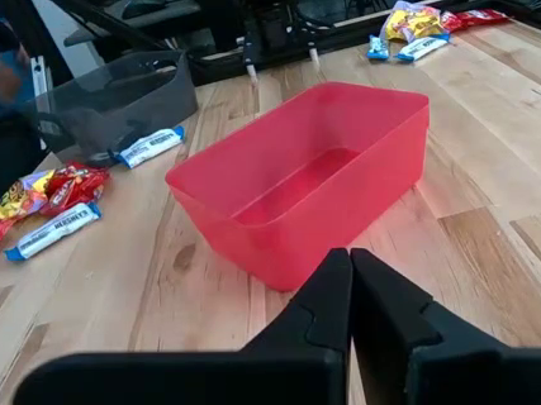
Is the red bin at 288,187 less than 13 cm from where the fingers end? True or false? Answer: False.
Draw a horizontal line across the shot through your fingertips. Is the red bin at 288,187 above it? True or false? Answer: True.
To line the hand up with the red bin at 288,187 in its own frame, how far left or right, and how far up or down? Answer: Left 3.5 cm, then down 7.2 cm.
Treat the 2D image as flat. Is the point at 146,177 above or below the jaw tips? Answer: Above.
